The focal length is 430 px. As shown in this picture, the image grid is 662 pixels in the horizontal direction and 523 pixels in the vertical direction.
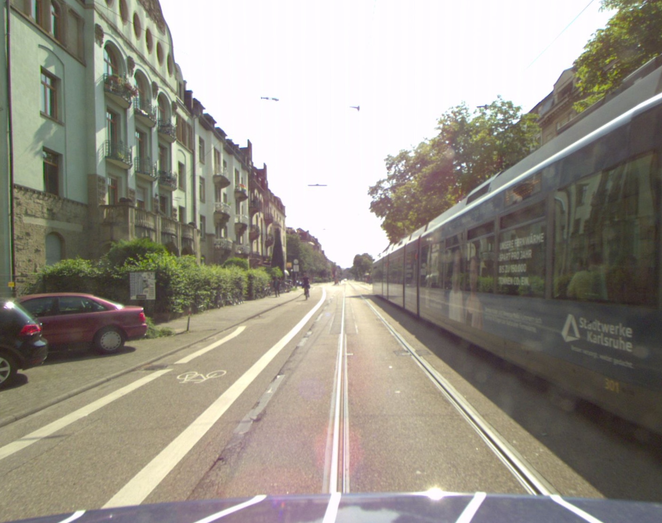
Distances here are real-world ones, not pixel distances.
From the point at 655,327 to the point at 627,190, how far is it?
2693mm

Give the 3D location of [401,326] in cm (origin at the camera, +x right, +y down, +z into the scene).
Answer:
(238, 222, 1430)

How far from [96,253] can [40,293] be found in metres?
3.91

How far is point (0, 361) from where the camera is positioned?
6.72m

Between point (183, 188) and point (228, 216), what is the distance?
8.51 metres

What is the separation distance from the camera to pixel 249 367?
839 centimetres

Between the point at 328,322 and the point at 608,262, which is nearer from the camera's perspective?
the point at 608,262

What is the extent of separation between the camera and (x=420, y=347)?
10139 mm

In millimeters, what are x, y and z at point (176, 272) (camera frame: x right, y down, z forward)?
(-5937, 441, 16472)

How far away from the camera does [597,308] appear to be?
3.88 m

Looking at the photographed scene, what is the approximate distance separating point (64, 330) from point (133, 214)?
558 inches

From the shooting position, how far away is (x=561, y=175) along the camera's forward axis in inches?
185

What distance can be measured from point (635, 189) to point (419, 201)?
2616 centimetres

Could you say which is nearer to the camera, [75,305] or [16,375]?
[16,375]

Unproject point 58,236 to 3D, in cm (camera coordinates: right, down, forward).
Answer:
(-1218, -109, 1931)

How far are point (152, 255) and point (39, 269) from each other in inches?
188

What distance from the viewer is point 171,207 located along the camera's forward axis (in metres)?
30.6

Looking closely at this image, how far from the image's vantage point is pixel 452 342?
1090cm

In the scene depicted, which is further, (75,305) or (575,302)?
(75,305)

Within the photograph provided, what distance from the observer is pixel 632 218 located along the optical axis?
6.85 metres

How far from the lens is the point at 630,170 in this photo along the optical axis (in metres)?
3.52

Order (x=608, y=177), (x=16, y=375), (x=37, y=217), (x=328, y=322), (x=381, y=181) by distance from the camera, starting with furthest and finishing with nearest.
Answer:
(x=381, y=181) > (x=37, y=217) > (x=328, y=322) > (x=16, y=375) > (x=608, y=177)

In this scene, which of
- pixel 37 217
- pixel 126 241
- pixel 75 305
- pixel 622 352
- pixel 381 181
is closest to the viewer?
pixel 622 352
